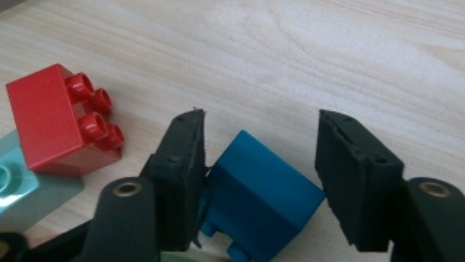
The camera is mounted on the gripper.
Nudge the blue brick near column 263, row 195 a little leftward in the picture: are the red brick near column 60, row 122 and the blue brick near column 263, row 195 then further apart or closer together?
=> Closer together.
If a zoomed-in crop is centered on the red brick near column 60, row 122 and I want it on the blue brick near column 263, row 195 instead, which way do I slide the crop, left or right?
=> Right.
